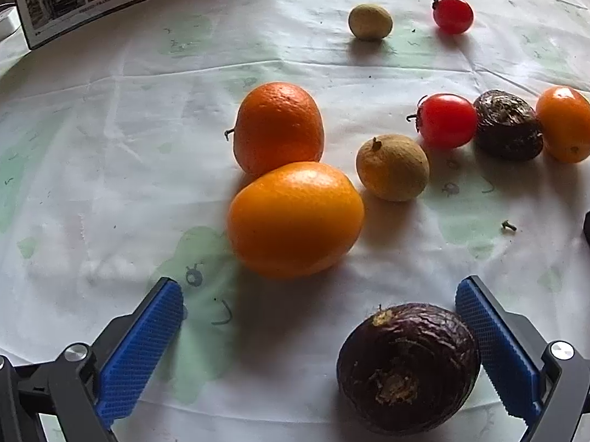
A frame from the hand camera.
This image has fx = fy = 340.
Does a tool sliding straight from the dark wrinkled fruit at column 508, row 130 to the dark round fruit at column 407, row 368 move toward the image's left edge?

yes

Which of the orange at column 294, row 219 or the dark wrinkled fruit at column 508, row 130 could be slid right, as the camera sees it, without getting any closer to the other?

the dark wrinkled fruit

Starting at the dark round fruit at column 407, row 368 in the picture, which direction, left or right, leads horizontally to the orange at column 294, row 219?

left

